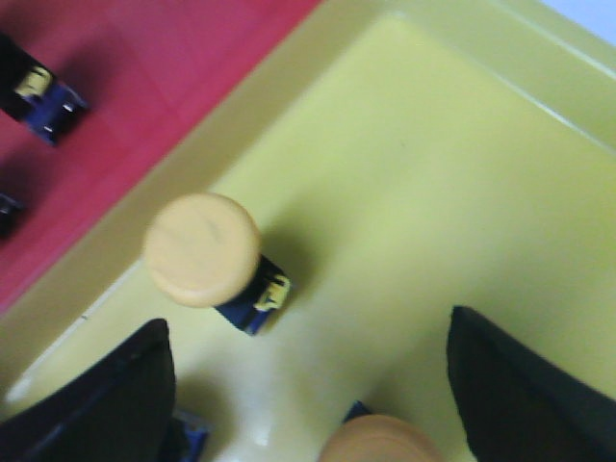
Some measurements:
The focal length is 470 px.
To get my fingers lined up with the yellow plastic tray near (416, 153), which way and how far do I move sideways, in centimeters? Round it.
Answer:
right 5
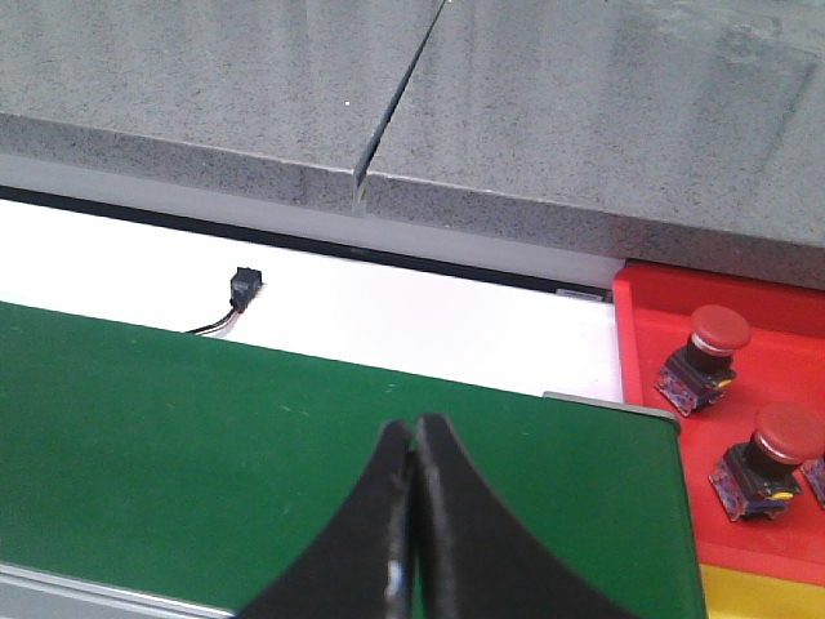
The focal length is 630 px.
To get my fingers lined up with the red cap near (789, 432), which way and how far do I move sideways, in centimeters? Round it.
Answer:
right 21
